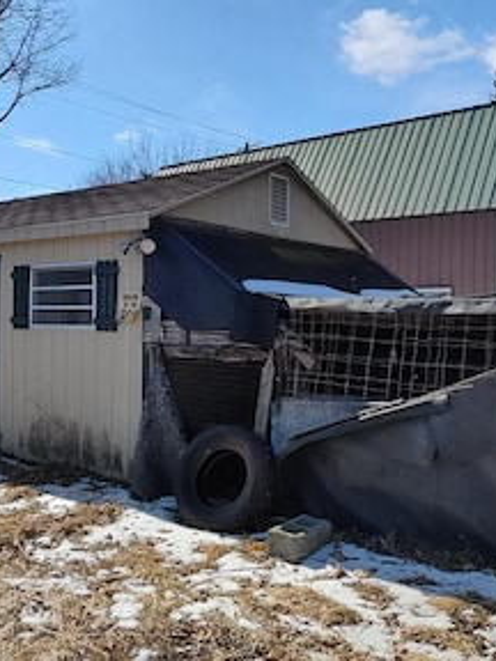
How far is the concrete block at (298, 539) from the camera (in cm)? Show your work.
Edge pixels: (267, 552), (332, 525)
Physical size ≈ 43.6 cm
Size in pixels = √((332 - 267)² + (552 - 525)²) = 70 px
Focal length ≈ 720 px
Distance from the camera = focal length · physical size / size in pixels = 720 · 43.6 / 70 = 448.5 cm
